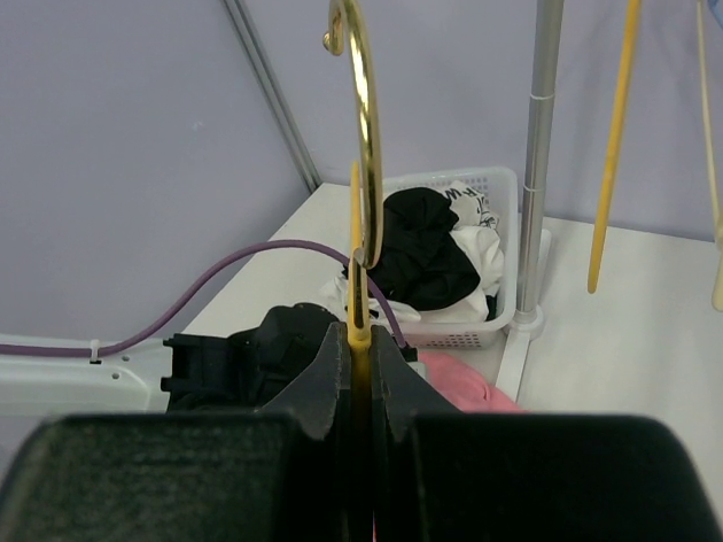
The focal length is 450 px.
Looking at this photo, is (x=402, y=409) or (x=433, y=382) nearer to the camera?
(x=402, y=409)

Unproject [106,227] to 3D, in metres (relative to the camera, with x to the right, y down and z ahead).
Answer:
(-0.433, -0.073, 0.763)

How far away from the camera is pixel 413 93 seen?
2.551ft

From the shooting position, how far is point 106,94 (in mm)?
715

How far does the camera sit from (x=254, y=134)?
961 mm

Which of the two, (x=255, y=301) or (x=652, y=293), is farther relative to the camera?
(x=255, y=301)

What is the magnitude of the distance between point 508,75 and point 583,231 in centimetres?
28.8

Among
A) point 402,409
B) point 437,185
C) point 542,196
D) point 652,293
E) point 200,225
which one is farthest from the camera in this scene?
point 200,225

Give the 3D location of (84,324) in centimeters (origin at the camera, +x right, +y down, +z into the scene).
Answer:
(-47.7, 9.2, 77.2)

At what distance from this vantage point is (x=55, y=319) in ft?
2.41

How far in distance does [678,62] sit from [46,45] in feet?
2.75

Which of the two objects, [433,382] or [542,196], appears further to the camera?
[433,382]

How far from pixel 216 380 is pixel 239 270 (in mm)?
606

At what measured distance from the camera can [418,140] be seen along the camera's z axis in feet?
2.78

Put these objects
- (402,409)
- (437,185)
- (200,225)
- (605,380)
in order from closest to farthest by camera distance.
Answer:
1. (402,409)
2. (605,380)
3. (437,185)
4. (200,225)

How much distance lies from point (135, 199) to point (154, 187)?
0.04m

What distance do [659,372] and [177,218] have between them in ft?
2.71

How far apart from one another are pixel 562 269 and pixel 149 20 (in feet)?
2.58

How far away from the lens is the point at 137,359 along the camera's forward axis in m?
0.38

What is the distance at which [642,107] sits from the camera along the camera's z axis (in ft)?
1.94

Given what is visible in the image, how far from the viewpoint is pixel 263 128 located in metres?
0.98

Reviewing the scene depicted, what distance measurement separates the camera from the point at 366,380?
11.2 centimetres

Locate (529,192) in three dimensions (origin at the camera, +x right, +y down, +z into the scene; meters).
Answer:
(0.180, -0.084, 0.479)
